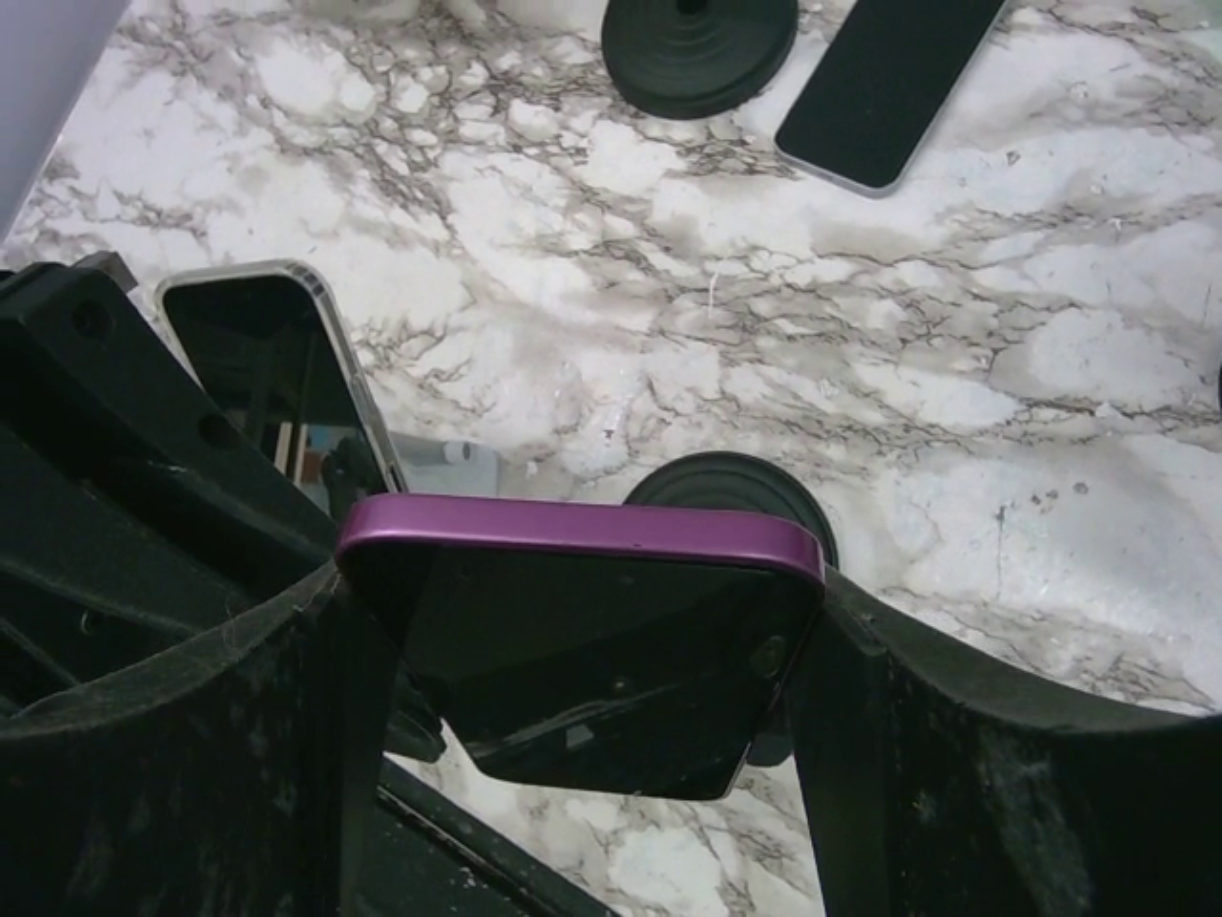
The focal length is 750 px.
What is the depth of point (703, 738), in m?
0.15
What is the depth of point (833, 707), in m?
0.10
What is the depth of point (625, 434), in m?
0.40
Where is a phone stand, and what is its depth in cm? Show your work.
Location: (684, 58)
Edge pixels: (606, 60), (783, 60)
Size in pixels = 783 - 606 = 177 px
True size: about 10.0 cm
Depth = focal length * true size / size in pixels = 750 * 10.0 / 177 = 42.4 cm
